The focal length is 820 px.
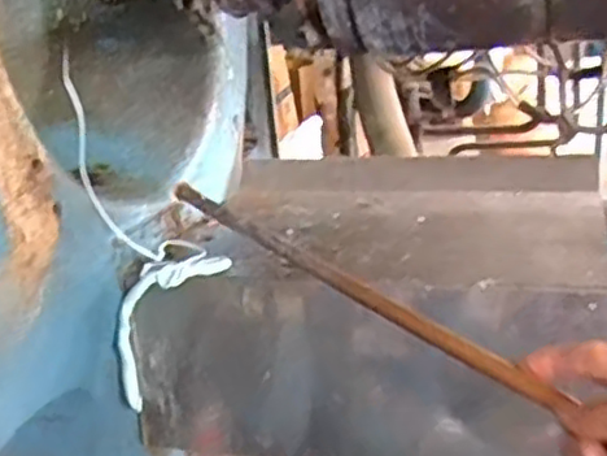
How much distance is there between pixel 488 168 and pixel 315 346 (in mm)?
303

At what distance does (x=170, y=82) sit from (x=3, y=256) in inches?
15.27

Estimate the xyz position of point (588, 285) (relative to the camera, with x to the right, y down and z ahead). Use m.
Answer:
(0.188, 0.038, 0.555)

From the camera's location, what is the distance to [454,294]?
57.6 centimetres

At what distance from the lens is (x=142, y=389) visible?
675 mm

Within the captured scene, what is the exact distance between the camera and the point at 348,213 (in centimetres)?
78.6

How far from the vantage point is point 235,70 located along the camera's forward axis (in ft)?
2.954

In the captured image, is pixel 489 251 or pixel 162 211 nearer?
pixel 489 251

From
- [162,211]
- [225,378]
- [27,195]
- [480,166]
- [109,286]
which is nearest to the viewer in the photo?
[27,195]

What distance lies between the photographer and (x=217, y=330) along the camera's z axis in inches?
37.86

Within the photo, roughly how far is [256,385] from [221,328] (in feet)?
0.270

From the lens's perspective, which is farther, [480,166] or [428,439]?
[428,439]

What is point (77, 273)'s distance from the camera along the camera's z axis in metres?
0.602

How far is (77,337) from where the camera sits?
2.071 feet

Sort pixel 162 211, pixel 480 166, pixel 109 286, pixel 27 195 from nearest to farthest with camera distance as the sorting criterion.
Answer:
pixel 27 195
pixel 109 286
pixel 162 211
pixel 480 166

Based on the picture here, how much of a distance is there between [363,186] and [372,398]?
287mm

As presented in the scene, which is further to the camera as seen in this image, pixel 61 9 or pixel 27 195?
pixel 61 9

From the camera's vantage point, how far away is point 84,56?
886 mm

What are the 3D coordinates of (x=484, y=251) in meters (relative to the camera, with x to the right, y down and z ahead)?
(0.142, 0.019, 0.654)

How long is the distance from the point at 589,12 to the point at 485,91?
53.5 cm

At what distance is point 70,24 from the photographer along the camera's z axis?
2.913 ft

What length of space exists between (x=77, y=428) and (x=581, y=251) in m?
0.440

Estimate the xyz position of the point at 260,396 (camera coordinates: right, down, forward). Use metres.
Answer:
(-0.052, 0.203, 0.984)
